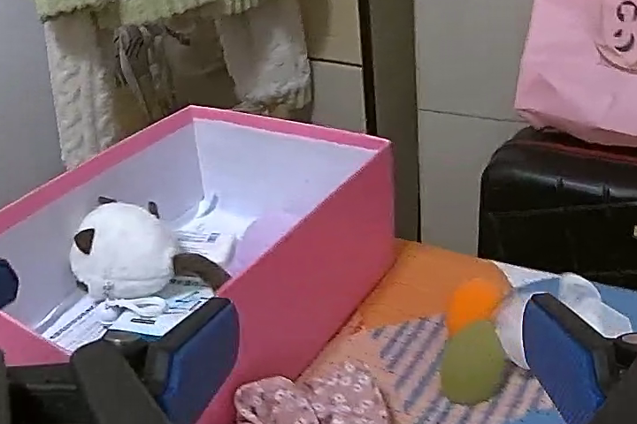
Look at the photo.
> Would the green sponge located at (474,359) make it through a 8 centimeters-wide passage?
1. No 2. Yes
2
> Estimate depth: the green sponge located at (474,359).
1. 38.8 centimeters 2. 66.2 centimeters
1
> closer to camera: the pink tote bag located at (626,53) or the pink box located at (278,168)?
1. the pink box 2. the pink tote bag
1
